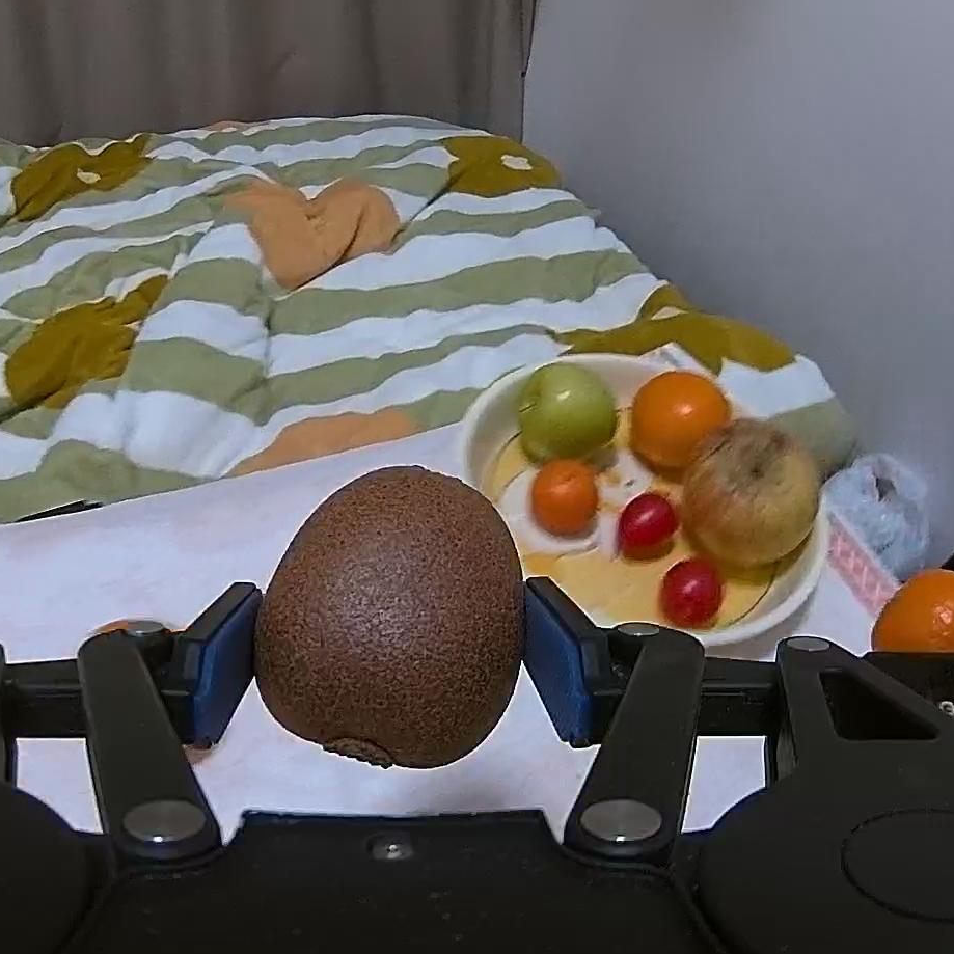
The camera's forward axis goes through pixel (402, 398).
What is the 3D position of the brown kiwi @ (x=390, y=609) relative to the camera, given as x, y, z in m with axes x right, y down, z forward? -> -0.001, 0.031, 0.129
